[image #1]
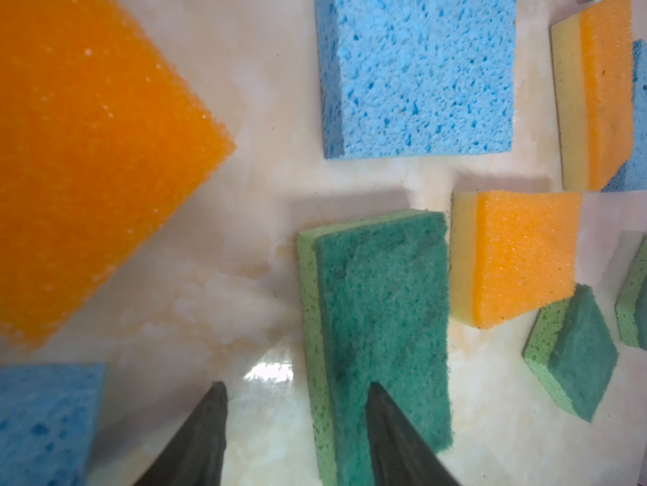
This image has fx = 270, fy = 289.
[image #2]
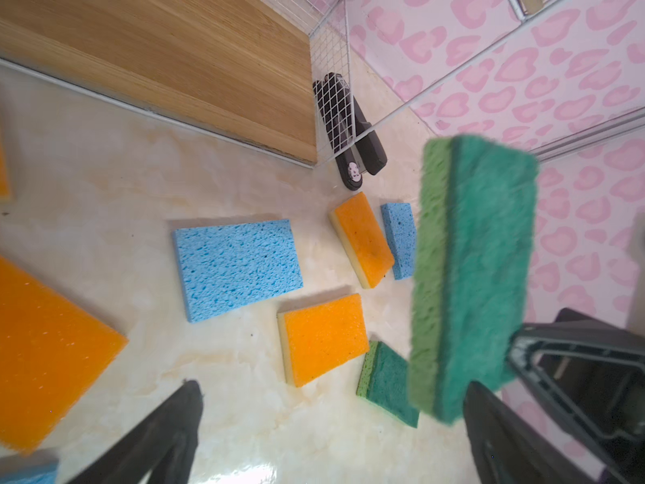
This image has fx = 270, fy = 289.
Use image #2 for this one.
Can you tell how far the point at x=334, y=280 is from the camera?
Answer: about 14.0 in
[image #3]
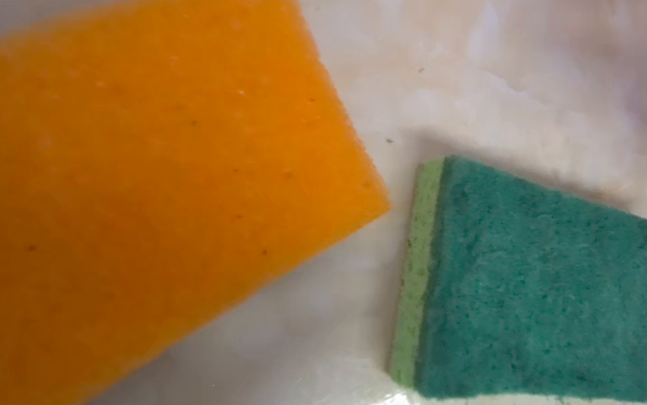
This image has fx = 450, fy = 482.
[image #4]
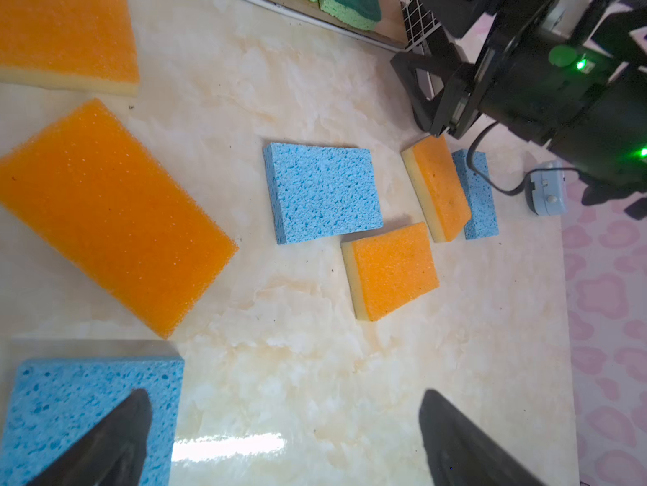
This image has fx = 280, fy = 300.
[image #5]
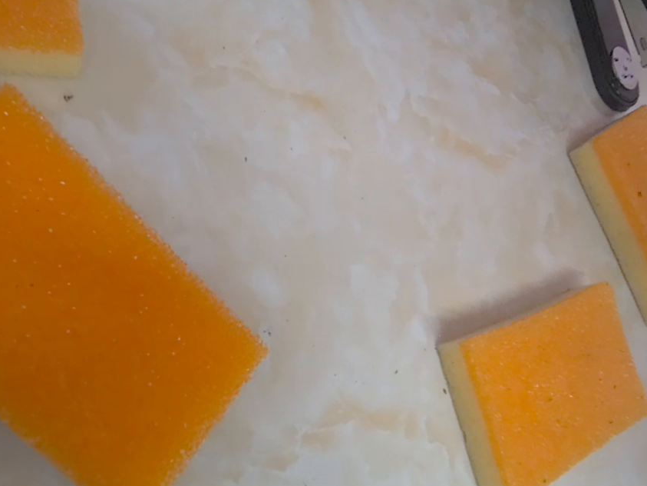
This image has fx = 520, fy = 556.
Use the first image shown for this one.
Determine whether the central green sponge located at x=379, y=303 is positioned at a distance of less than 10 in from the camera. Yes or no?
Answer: yes
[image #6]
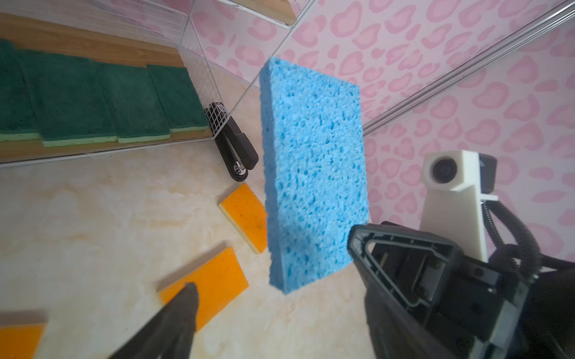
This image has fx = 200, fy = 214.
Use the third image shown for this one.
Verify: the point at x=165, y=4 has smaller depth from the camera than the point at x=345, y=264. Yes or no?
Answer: yes
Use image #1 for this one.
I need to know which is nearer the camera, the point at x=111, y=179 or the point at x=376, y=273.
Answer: the point at x=111, y=179
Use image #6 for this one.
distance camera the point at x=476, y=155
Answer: about 6.3 in
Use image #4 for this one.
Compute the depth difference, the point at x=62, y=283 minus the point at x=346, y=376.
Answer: about -4.9 in
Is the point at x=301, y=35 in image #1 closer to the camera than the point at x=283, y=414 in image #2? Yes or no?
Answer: yes
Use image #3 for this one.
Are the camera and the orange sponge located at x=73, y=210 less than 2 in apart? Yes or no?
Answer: no
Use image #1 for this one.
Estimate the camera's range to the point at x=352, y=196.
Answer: about 5.0 in
